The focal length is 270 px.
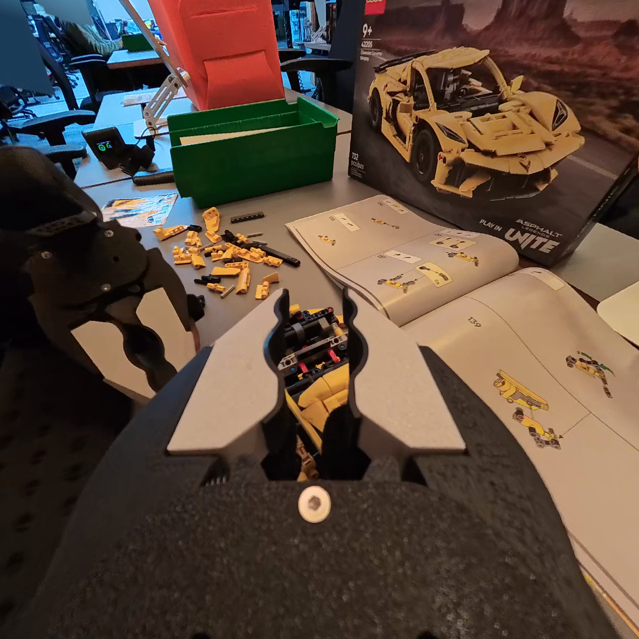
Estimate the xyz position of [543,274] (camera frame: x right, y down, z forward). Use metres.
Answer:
(0.239, -0.048, 0.285)

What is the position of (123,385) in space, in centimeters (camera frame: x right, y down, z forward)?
(-13.9, 4.7, 19.0)

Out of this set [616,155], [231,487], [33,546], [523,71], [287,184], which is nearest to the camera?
[231,487]

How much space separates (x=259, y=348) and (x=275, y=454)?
116 mm

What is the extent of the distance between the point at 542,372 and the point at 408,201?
0.33 meters

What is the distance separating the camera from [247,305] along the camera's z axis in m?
0.32

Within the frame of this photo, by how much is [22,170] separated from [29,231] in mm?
54

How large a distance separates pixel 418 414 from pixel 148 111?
112.0cm

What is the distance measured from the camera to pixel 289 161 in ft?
1.56

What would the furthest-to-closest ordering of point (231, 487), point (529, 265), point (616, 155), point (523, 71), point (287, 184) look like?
1. point (287, 184)
2. point (529, 265)
3. point (523, 71)
4. point (616, 155)
5. point (231, 487)

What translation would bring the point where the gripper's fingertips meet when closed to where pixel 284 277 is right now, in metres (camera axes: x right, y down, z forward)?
(-0.045, -0.039, 0.197)

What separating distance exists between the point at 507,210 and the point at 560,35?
0.504 feet

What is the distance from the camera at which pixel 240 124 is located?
0.57 metres

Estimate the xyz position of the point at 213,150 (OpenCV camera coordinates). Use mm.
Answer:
(-165, -263, 417)

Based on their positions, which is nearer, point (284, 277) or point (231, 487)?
point (231, 487)

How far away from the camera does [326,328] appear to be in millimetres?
255

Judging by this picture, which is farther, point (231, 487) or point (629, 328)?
point (629, 328)

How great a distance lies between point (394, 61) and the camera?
1.210ft

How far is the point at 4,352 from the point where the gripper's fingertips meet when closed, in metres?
0.34

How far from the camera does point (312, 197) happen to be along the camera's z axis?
19.46 inches

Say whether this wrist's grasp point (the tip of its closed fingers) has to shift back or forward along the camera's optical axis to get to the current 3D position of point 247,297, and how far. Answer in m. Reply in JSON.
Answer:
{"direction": "forward", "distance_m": 0.177}

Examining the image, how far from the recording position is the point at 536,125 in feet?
0.92

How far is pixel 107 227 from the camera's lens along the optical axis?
20.2cm

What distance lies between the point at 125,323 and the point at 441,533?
247 millimetres

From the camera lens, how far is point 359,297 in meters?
0.12

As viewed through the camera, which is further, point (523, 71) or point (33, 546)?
point (523, 71)

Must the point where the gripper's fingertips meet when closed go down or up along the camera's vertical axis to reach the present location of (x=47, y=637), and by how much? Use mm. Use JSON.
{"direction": "down", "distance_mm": 59}
